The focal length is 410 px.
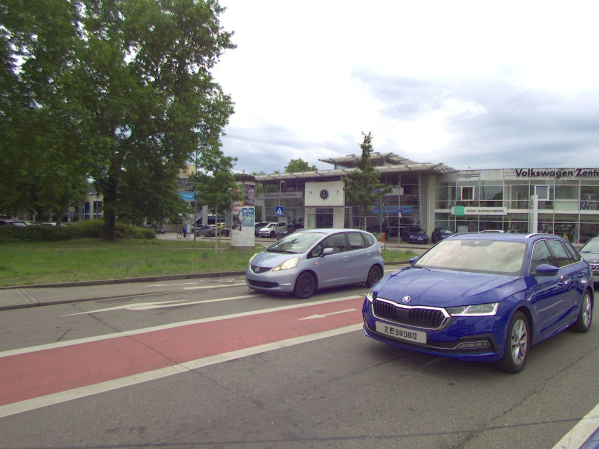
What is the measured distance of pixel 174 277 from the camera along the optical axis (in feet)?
37.4

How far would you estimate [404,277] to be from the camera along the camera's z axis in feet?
16.6

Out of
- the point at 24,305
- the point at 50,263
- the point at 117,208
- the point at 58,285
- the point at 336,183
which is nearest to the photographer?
the point at 24,305

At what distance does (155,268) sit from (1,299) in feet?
15.6

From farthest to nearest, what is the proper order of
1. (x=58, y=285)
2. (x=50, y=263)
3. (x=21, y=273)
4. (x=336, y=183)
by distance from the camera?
(x=336, y=183), (x=50, y=263), (x=21, y=273), (x=58, y=285)

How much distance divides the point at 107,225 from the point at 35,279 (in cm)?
1948

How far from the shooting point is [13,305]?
24.2 feet

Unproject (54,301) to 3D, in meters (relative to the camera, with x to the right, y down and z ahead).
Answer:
(-4.80, 1.45, 7.82)

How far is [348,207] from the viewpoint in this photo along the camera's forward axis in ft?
154

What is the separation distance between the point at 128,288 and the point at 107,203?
21722mm

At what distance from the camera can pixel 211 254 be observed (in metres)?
18.5

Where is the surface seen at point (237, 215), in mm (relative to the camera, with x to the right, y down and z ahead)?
(-3460, -491, 22733)

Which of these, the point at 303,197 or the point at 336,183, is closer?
the point at 336,183

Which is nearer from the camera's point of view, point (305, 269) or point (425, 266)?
point (425, 266)

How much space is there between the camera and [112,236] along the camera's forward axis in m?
28.9

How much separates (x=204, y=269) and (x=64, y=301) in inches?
208

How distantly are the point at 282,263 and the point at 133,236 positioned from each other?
29458mm

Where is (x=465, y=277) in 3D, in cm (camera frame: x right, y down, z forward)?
(188, 58, 465)

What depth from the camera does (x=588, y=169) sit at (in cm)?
3856

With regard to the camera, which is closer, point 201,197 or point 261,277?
point 261,277

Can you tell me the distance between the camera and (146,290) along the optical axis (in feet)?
30.6

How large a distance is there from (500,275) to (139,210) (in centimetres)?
2717

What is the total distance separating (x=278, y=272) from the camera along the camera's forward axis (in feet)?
27.8
